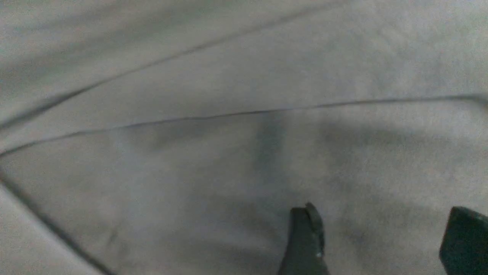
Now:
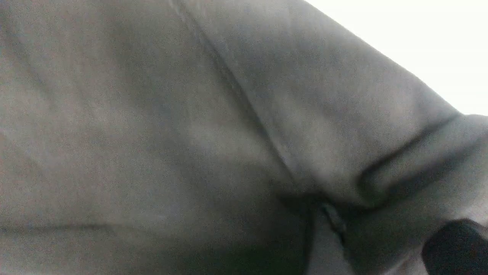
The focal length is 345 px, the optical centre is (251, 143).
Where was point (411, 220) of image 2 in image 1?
out of view
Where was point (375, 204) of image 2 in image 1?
out of view
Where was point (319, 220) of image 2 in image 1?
on the gripper
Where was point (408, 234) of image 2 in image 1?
out of view
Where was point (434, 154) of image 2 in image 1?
out of view
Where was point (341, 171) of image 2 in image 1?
out of view
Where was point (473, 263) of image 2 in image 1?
on the gripper
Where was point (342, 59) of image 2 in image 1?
out of view
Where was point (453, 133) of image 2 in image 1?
out of view
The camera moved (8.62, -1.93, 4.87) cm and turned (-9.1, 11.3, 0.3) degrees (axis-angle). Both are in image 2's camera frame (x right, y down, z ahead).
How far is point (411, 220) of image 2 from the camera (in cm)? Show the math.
In image 1: out of view, so can't triangulate
Depth ~ 12.1 cm
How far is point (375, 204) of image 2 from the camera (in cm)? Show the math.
In image 1: out of view, so can't triangulate
Depth ~ 12.9 cm
